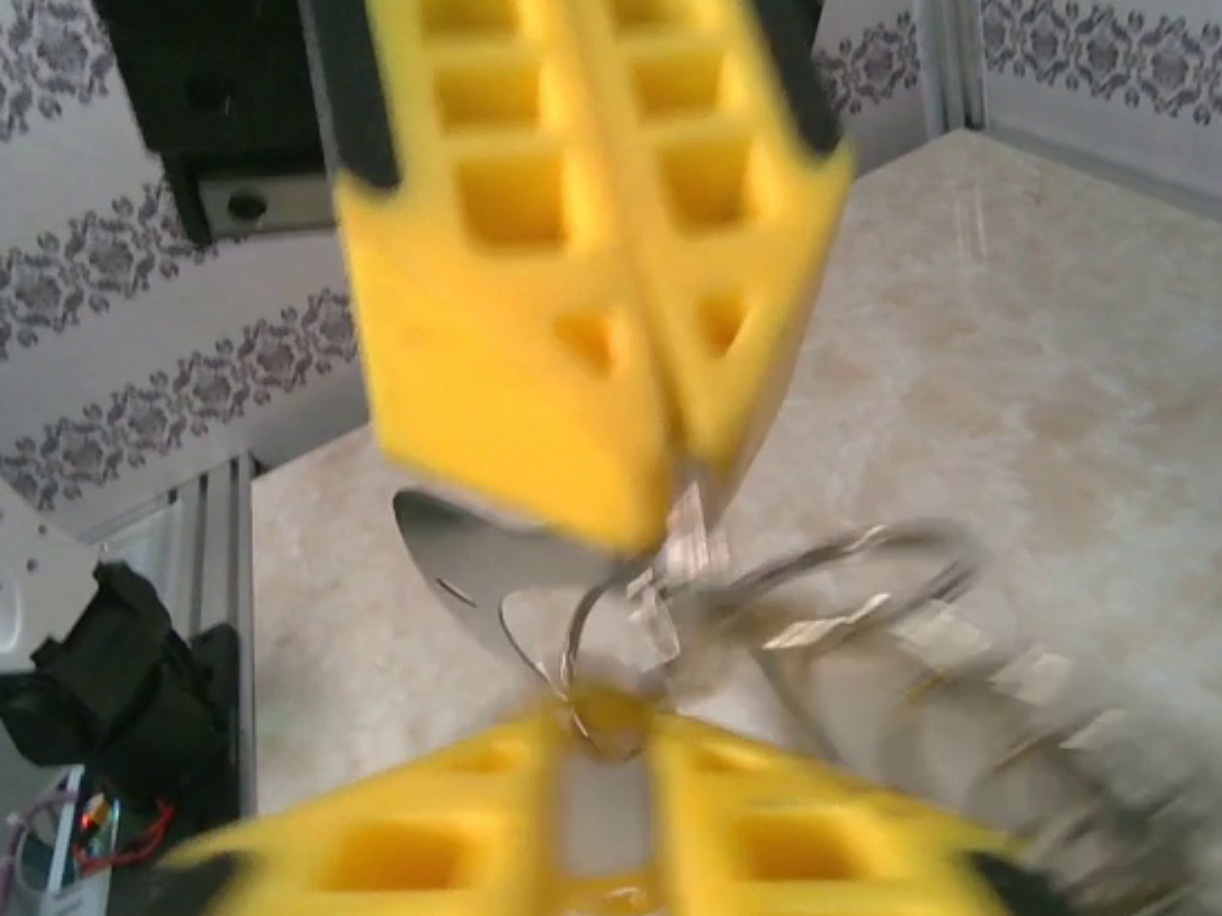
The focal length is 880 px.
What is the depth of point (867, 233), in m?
0.718
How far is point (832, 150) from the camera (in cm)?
8.7
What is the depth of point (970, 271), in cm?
63.5
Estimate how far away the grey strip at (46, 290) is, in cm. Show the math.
Real span ≈ 6.6 cm
Edges: (25, 247), (65, 329)
Span in pixels = √((65 − 25)² + (329 − 247)²) = 91 px
Distance from the camera = focal length × real span / span in pixels = 880 × 6.6 / 91 = 63.8 cm
